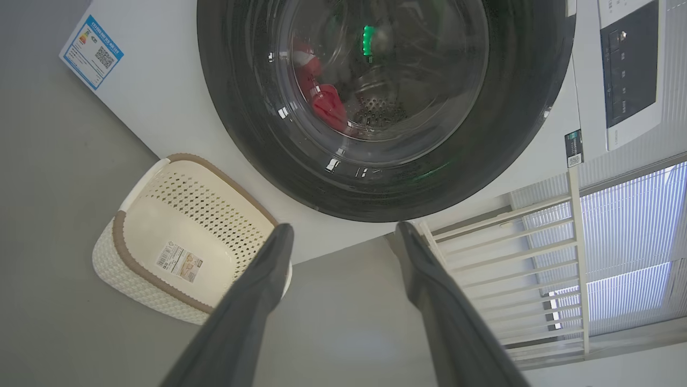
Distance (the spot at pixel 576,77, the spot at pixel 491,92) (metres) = 0.10
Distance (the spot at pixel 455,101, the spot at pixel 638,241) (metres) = 1.82
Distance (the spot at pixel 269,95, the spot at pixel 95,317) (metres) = 0.41
